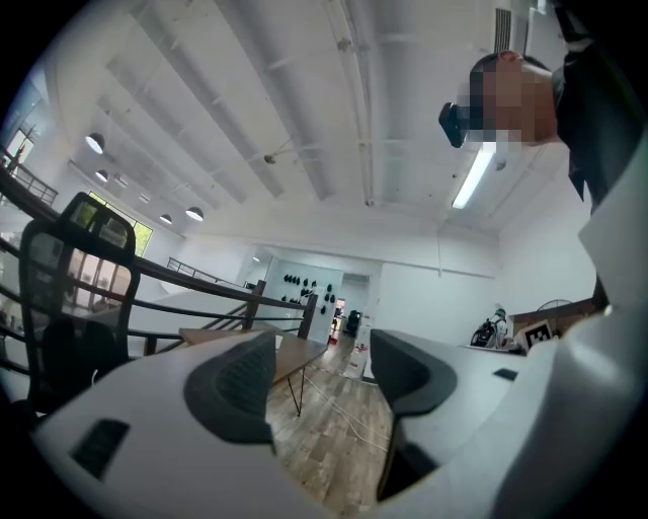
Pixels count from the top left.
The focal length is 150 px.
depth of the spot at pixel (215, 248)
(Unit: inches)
Approx. 169.8 inches
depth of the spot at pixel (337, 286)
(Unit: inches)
Approx. 184.7 inches
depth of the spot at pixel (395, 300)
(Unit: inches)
Approx. 94.8 inches
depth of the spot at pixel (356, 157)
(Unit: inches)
Approx. 95.0 inches
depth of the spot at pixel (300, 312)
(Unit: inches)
Approx. 184.3 inches
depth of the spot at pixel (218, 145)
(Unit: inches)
Approx. 101.3 inches
